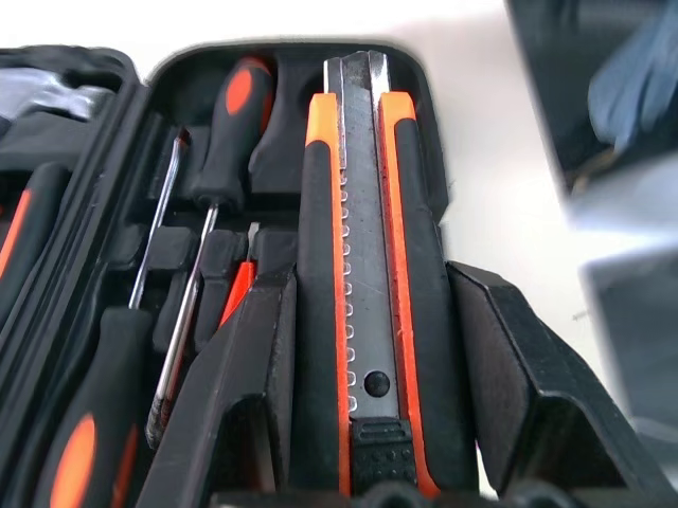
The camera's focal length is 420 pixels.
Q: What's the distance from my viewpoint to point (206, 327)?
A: roughly 15 cm
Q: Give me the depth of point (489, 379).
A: roughly 7 cm
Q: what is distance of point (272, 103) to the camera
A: roughly 21 cm
